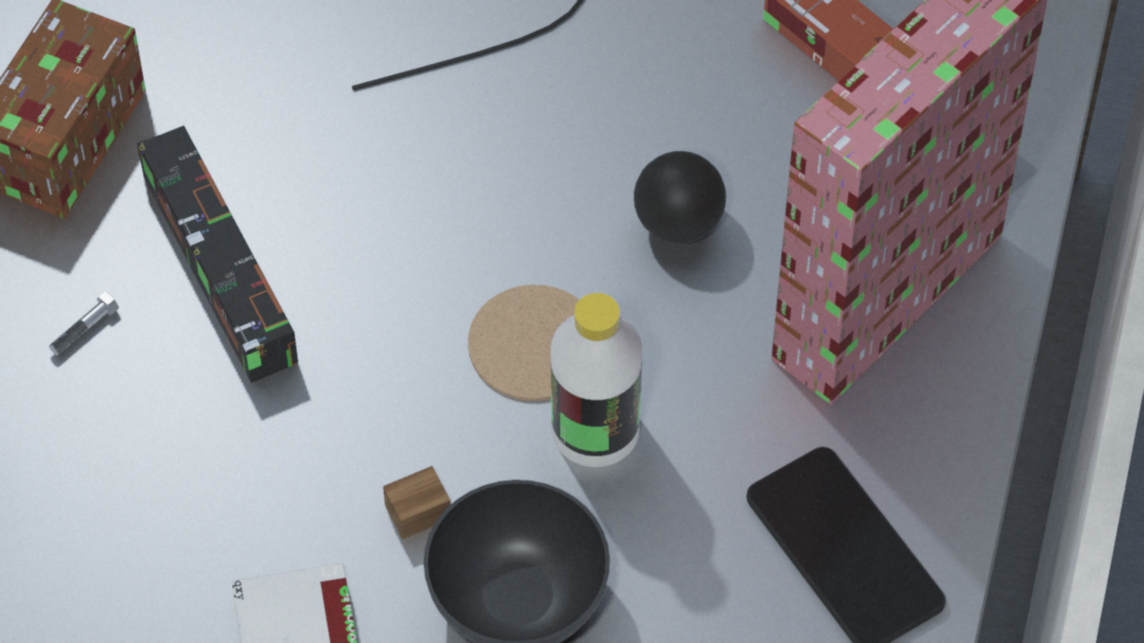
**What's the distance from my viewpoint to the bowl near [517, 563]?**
approx. 239 centimeters

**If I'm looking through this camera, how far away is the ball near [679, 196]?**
approx. 248 centimeters

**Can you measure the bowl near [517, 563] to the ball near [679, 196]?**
approx. 29 centimeters

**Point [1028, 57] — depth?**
approx. 233 centimeters

